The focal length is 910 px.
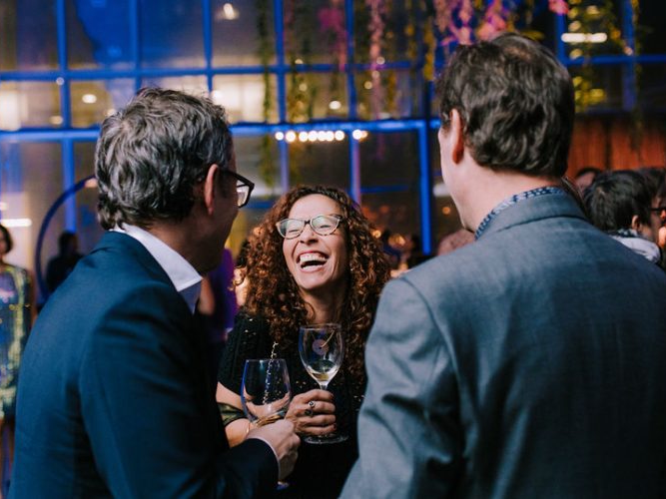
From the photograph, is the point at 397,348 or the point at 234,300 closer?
the point at 397,348

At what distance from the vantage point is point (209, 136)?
1.52 meters

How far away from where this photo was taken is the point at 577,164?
12700mm

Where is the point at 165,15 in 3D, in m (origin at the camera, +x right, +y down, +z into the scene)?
(-2.64, -3.69, 14.37)

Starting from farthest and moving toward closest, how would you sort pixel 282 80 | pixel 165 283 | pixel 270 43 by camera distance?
pixel 282 80, pixel 270 43, pixel 165 283

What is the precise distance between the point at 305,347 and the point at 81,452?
88 centimetres

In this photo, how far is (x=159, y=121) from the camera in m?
1.49

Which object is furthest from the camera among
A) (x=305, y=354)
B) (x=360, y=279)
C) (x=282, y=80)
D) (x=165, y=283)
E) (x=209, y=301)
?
(x=282, y=80)

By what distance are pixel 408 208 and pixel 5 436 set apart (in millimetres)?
8081

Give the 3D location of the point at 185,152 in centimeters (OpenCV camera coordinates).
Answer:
(-24, -16, 151)

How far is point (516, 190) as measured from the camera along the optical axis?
128cm

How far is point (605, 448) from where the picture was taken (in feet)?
3.99

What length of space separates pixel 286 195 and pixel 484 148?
1577mm

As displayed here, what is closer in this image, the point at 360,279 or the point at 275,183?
the point at 360,279

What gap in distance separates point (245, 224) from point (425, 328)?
1282cm

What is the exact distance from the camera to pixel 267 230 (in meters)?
2.83

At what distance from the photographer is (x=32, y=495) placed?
1.40 m

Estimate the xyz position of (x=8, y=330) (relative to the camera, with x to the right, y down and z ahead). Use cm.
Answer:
(-201, 50, 564)

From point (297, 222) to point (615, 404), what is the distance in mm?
1601

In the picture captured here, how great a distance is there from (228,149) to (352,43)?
12.5 metres

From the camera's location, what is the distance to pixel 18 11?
1436 cm

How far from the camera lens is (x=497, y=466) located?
119 cm

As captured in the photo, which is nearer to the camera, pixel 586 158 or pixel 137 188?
pixel 137 188
